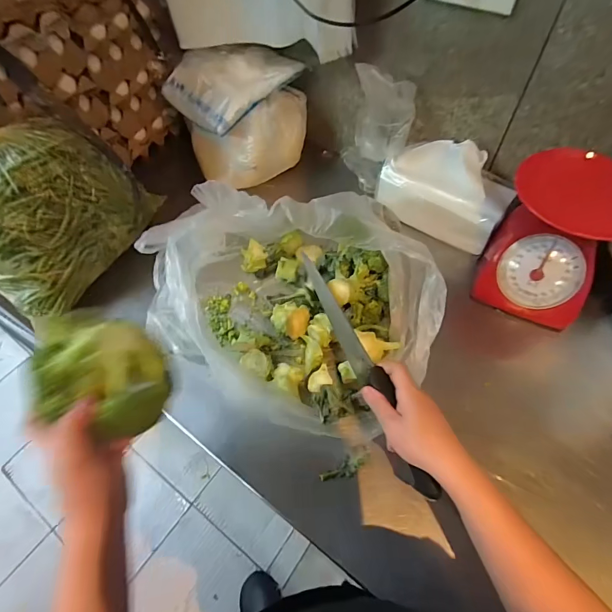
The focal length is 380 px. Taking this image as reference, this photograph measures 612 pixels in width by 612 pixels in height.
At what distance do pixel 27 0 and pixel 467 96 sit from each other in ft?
2.101

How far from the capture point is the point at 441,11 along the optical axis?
1.683ft

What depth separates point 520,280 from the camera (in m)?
0.548

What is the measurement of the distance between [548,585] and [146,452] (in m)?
1.233

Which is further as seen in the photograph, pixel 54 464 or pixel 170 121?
pixel 170 121

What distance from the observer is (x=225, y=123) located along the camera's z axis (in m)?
0.638

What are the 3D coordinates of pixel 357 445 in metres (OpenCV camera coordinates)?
(0.063, 0.169, 0.456)

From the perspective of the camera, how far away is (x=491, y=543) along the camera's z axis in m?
0.323

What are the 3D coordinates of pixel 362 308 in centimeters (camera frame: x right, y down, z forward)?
(7.9, 0.4, 52.2)

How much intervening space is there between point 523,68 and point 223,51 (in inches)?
19.19

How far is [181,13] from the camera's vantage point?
0.597 m

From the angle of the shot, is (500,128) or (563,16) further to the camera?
(500,128)

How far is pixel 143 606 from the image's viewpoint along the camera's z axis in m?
1.041

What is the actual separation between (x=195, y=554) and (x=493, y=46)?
137.8cm

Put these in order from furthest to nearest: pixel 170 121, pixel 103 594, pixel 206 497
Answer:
pixel 206 497
pixel 170 121
pixel 103 594

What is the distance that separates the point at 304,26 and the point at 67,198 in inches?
17.87

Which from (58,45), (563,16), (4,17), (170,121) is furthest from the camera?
(170,121)

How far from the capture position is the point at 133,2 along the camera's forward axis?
640 mm

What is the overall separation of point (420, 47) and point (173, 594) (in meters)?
1.413

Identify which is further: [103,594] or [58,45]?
[58,45]

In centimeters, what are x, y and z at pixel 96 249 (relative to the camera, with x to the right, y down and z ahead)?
(-31.6, -8.6, 56.7)

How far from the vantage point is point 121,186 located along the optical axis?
1.931ft

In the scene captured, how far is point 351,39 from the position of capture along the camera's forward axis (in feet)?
1.826
